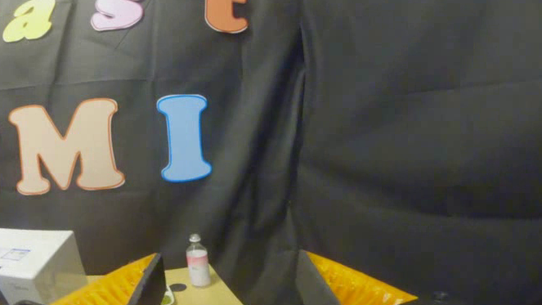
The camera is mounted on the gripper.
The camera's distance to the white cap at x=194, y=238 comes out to 0.685 metres.
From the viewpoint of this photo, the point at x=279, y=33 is 0.957 metres away.
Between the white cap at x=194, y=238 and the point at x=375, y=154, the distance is 0.585 metres.
